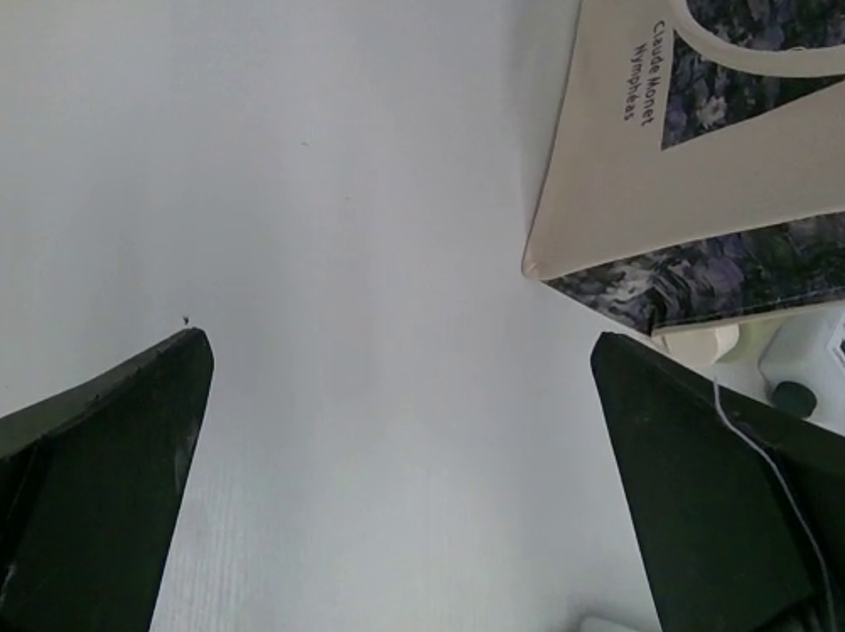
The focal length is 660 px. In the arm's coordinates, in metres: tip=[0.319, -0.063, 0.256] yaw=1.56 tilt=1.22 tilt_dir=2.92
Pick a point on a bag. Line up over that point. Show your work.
Bag: pixel (753, 154)
Where the gripper would land: (180, 417)
Gap right in the picture ≈ 0.281 m
Gap up in the picture ≈ 0.159 m
Picture right, in the arm's axes = (cos(yaw), sin(yaw)) = (cos(1.56), sin(1.56)) = (0.011, 1.000)
Picture up, in the arm's axes = (-sin(yaw), cos(yaw)) = (-1.000, 0.011)
Move = gap right × picture right + gap up × picture up = 0.281 × (0.011, 1.000) + 0.159 × (-1.000, 0.011) = (-0.156, 0.283) m
Goal = tip + move = (0.319, -0.063) + (-0.156, 0.283) = (0.163, 0.220) m
Distance to move = √((-0.156)² + 0.283²) = 0.323 m
Lined up already (within 0.02 m)? 0.323 ≥ 0.02, so no
